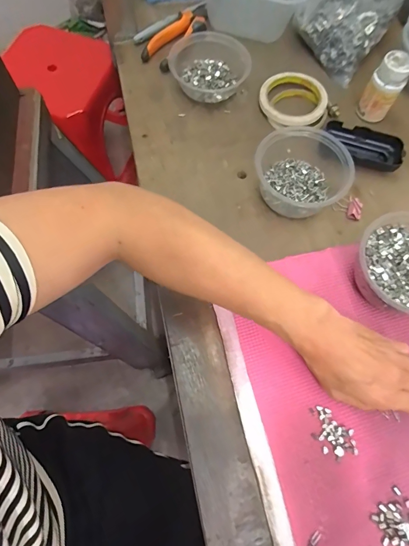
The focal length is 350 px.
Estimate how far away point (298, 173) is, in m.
0.41
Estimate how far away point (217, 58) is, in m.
0.49
